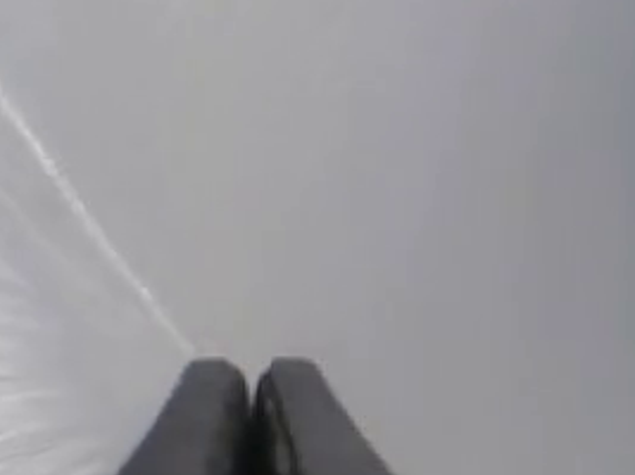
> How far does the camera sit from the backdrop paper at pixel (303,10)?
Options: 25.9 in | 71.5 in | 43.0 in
25.9 in
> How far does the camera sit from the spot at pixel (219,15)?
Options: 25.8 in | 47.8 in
25.8 in
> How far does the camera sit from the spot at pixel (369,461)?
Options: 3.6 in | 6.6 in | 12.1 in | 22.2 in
3.6 in
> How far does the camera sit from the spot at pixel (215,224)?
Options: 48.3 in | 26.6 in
26.6 in
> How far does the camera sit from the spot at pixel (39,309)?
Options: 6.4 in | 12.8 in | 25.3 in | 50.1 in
25.3 in
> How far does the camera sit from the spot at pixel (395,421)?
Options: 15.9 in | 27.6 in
27.6 in
